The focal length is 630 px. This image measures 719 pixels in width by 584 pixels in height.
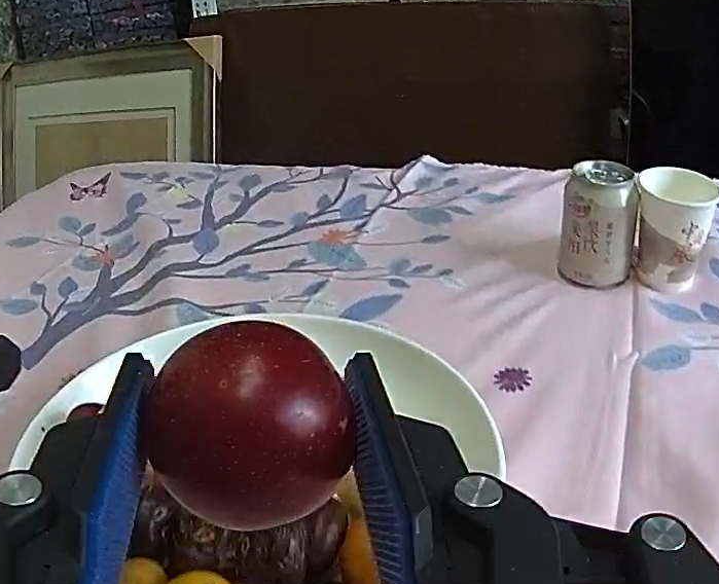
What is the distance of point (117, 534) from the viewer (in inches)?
3.29

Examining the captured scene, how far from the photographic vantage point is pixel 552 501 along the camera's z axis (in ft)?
1.04

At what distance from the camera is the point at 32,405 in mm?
389

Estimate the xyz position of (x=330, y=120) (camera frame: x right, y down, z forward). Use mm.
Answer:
(-56, -355, 1289)

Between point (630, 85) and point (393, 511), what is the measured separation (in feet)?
3.83

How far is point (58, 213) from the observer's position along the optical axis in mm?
679

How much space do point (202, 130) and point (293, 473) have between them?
129.7 centimetres

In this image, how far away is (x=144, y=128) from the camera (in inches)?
52.26

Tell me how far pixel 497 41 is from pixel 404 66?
0.644 ft

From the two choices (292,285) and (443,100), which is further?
(443,100)

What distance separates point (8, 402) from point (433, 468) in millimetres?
388

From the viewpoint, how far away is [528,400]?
392 millimetres

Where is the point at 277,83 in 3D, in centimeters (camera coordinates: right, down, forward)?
(-16.9, -44.1, 128.8)

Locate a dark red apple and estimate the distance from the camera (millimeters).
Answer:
[251,422], 99 millimeters

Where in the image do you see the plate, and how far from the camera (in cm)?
[451,382], 36.1 cm

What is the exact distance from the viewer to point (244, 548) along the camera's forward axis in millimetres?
248

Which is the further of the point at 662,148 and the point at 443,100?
the point at 443,100

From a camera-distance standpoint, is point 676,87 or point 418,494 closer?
point 418,494

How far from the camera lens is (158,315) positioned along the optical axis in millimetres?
485
